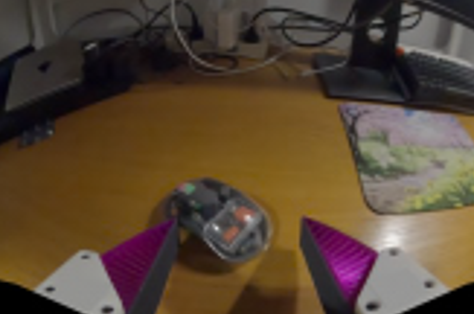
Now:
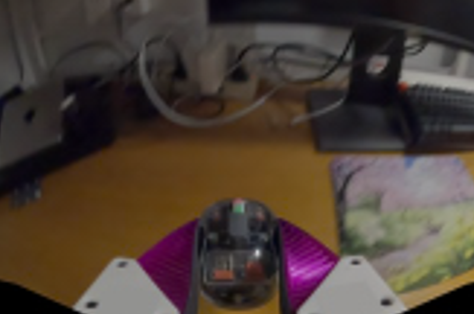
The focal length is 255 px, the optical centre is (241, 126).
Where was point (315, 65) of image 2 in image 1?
[320, 33]
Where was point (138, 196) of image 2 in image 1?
[159, 126]
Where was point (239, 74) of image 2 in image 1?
[252, 36]
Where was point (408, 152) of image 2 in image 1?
[407, 106]
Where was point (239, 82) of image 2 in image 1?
[251, 43]
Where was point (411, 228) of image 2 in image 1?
[418, 159]
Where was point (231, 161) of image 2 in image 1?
[248, 100]
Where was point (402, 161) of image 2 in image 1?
[403, 111]
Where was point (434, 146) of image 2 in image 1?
[431, 103]
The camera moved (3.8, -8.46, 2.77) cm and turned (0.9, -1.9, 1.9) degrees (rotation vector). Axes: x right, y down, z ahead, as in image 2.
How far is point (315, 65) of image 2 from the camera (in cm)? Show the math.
In image 1: (320, 33)
Lens distortion: too large to triangulate
Depth ≈ 56.0 cm
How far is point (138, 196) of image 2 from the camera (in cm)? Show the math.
In image 1: (159, 126)
Lens distortion: too large to triangulate
Depth ≈ 31.3 cm
